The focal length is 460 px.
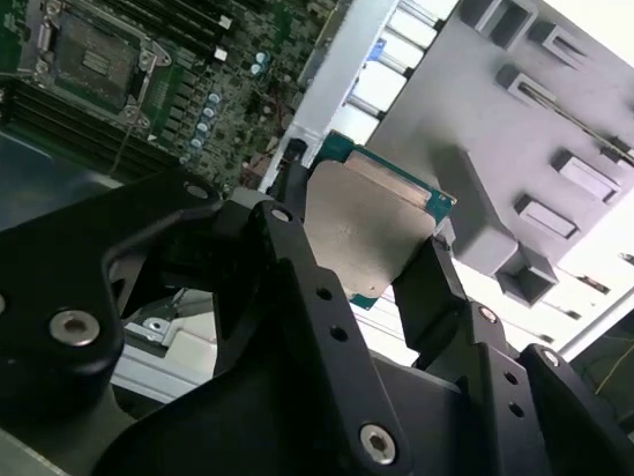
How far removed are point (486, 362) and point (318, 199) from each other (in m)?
0.068

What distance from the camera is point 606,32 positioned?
1.073ft

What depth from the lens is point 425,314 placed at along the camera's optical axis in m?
0.131

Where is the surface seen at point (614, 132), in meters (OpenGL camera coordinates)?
(0.241, 0.086, -0.361)

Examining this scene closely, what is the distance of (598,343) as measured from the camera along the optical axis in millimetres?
1510

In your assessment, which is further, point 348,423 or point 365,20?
point 365,20

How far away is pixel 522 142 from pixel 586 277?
173 millimetres

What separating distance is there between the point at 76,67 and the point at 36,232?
34.0cm

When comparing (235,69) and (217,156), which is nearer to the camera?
(235,69)

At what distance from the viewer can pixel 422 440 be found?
7.4 cm

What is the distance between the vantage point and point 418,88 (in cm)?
35.8

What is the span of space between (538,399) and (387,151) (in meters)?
0.304

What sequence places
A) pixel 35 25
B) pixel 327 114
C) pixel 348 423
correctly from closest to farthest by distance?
1. pixel 348 423
2. pixel 327 114
3. pixel 35 25

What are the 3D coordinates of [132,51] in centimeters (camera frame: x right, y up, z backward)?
(-13.9, 14.0, -34.7)

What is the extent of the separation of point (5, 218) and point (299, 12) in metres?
0.249

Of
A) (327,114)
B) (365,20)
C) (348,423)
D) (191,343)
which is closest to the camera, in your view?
(348,423)

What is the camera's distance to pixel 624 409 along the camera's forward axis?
167.9 cm

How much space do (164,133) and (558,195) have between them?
338mm

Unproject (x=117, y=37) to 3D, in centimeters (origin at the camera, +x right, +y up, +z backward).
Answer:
(-14.8, 14.9, -34.2)

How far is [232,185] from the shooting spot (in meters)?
0.401

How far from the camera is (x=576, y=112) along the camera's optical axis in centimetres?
35.6

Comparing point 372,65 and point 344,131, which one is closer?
point 372,65

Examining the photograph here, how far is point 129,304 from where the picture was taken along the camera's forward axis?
97mm
